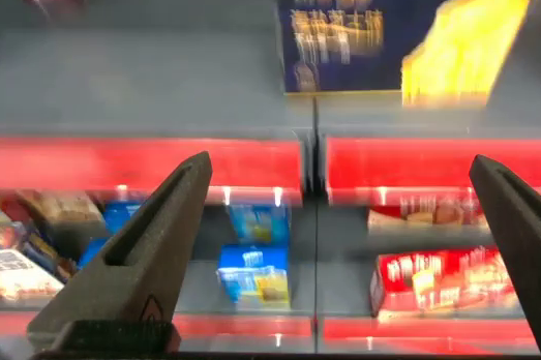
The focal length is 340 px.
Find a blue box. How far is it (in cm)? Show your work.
Position in the image: (262, 220)
Opposite edges: (233, 225), (289, 225)
Apparent size = 289 − 233 = 56 px
Actual size ≈ 10.1 cm
Depth = focal length × actual size / apparent size = 340 × 10.1 / 56 = 61.3 cm
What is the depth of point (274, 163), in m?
0.255
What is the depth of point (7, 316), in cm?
59.5
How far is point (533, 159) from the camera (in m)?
0.256
